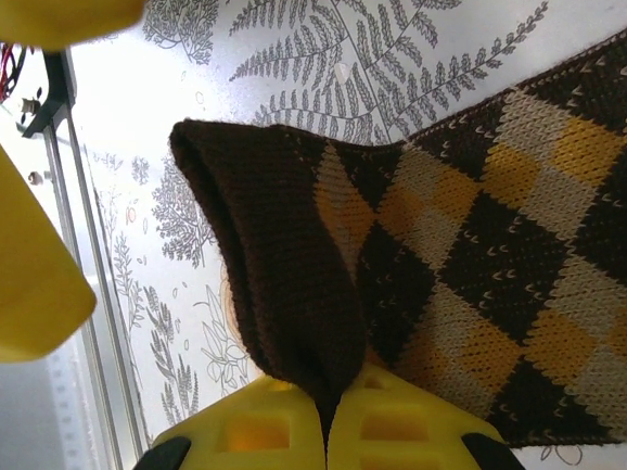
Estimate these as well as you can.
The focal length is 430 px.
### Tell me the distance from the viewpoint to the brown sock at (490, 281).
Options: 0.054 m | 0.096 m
0.096 m

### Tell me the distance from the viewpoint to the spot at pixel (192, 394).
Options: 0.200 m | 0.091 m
0.200 m

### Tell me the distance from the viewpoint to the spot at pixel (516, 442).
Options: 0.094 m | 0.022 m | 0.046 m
0.094 m

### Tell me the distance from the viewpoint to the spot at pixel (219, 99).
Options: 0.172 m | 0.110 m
0.172 m

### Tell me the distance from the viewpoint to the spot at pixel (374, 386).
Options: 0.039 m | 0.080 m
0.080 m

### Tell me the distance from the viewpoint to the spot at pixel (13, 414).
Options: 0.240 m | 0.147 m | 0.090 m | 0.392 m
0.392 m

